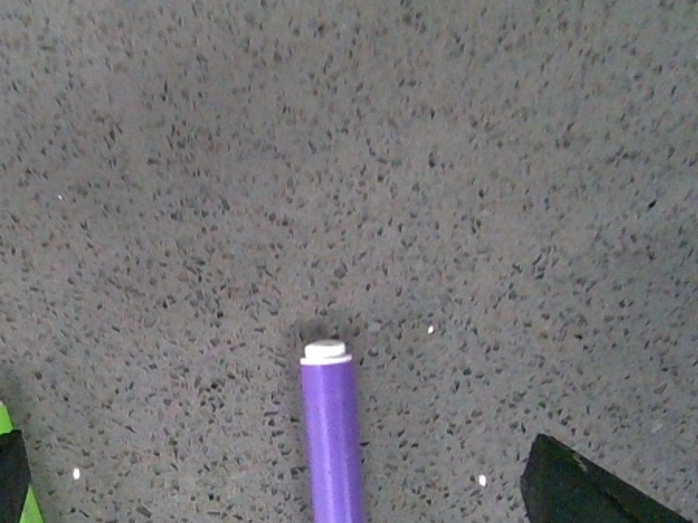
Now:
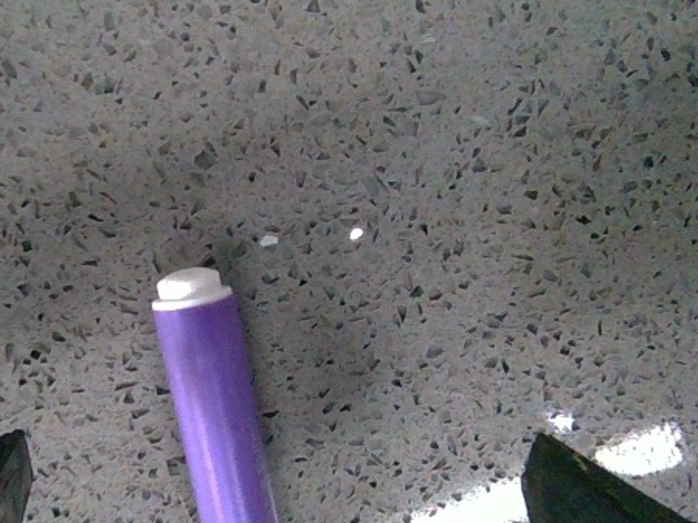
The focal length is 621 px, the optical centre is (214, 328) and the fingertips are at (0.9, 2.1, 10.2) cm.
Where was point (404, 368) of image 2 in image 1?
[455, 422]
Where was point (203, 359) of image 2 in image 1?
[334, 397]
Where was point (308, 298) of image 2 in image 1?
[396, 368]
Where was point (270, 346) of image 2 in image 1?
[369, 397]
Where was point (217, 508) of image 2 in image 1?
[330, 498]
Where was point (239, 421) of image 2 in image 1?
[352, 440]
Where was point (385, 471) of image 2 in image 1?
[437, 493]
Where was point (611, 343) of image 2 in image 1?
[596, 421]
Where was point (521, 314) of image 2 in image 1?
[535, 394]
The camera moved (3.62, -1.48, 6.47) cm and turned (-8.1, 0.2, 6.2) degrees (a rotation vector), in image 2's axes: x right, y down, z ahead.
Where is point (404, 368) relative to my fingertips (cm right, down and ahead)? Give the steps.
Match in image 1: (455, 422)
Lens distortion: small
With the camera's turn undone = (455, 422) rotated by (8.1, -0.2, -6.2) degrees = (454, 308)
Disparity in y = 308 - 368 = -60 px
Pixels from centre = 308 - 328 = -20 px
Depth = (focal length · move down - pixels from centre · move ahead) / disparity = (621 · (-1.48) - (-20) · 6.47) / (-60) = (-919.08 - (-129.4)) / (-60) = -789.68 / (-60) = 13.2 cm
Right of the camera = (x - centre x) · depth / focal length = (404 - 214) · 13.2 / 621 = 4.0 cm
Down from the camera = (y - centre y) · depth / focal length = (368 - 328) · 13.2 / 621 = 0.9 cm
From the fingertips = (right, down, depth) - fingertips = (4.0, 0.9, 13.2) - (0.9, 2.1, 10.2) = (3.1, -1.2, 3.0) cm
Between the fingers? no
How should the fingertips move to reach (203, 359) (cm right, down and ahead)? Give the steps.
Match in image 1: (334, 397)
Lens distortion: small
With the camera's turn undone = (334, 397) rotated by (8.1, -0.2, -6.2) degrees = (333, 296)
Disparity in x = 333 - 203 = 130 px
Pixels from centre = 333 - 214 = 119 px
Depth = (focal length · move right - pixels from centre · move ahead) / disparity = (621 · 3.62 - 119 · 6.47) / 130 = (2248.02 - 769.93) / 130 = 1478.09 / 130 = 11.4 cm
Right of the camera = (x - centre x) · depth / focal length = (203 - 214) · 11.4 / 621 = -0.2 cm
Down from the camera = (y - centre y) · depth / focal length = (359 - 328) · 11.4 / 621 = 0.6 cm
From the fingertips = (right, down, depth) - fingertips = (-0.2, 0.6, 11.4) - (0.9, 2.1, 10.2) = (-1.1, -1.5, 1.2) cm
Between the fingers? no
